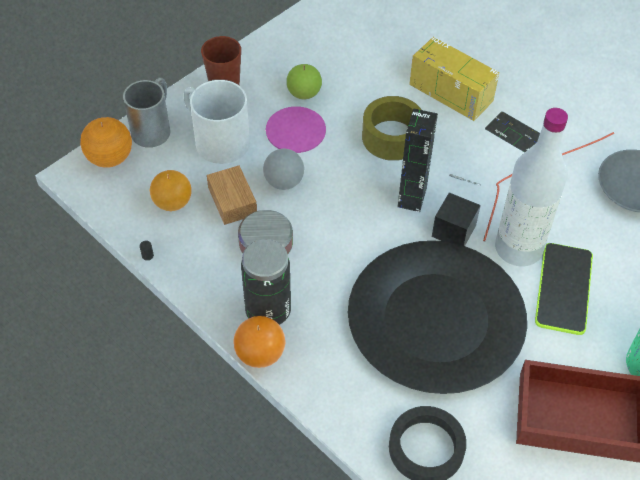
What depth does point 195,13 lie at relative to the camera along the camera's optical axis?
9.448 feet

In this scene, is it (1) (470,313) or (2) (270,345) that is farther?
(1) (470,313)

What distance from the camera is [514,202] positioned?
148.2 cm

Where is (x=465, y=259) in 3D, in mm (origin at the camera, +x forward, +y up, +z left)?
(1577, -30, -225)

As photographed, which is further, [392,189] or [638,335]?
[392,189]

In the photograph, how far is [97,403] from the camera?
7.115 ft

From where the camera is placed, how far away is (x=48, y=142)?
2595mm

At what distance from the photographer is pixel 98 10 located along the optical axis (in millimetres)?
2884

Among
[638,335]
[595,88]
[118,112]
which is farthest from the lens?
[118,112]

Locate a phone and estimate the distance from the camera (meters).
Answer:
(564, 289), 1.550 meters

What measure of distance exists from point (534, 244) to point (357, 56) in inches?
20.75

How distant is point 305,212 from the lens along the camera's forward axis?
1.642m

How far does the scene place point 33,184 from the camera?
8.250ft

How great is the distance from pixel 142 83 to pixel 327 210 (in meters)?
0.373

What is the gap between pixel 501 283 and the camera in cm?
155.1

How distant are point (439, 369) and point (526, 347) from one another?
138 mm

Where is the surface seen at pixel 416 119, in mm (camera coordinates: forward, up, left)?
(1517, 179, -143)

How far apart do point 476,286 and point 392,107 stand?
363mm
